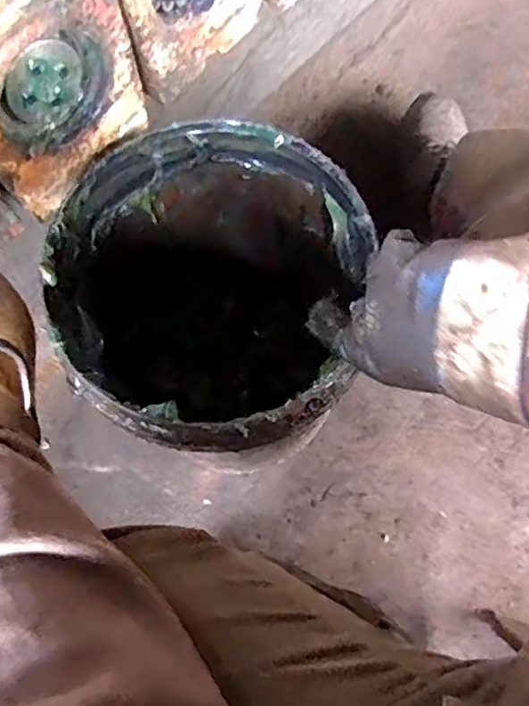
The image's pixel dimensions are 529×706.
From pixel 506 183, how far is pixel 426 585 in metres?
0.486

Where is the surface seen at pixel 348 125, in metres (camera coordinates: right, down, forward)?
(0.135, -0.362, 1.007)

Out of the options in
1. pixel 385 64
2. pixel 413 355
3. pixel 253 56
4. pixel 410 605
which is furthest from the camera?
pixel 385 64

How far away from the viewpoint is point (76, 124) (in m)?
0.561

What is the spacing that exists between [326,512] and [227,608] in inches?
18.76

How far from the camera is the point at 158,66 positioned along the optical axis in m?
0.585

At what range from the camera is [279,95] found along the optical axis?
1019 millimetres

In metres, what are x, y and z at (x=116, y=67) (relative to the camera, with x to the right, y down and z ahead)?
(-0.124, -0.238, 0.533)

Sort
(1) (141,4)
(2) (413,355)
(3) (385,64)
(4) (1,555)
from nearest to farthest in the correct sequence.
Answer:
(4) (1,555) < (2) (413,355) < (1) (141,4) < (3) (385,64)

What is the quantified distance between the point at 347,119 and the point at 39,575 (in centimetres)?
90.8

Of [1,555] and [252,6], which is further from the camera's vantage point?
[252,6]

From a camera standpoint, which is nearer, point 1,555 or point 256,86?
point 1,555

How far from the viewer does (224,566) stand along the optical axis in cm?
36.1

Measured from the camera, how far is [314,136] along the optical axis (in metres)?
1.018

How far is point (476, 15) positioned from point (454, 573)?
2.985 ft

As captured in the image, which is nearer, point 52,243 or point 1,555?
point 1,555

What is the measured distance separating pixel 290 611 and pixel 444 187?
1.804 ft

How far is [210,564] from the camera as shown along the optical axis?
357mm

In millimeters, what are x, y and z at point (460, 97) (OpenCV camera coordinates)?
(317, -410, 1017)

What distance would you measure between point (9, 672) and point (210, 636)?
11.7 cm

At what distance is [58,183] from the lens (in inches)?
22.46

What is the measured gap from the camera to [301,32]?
0.901 metres

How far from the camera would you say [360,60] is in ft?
3.423
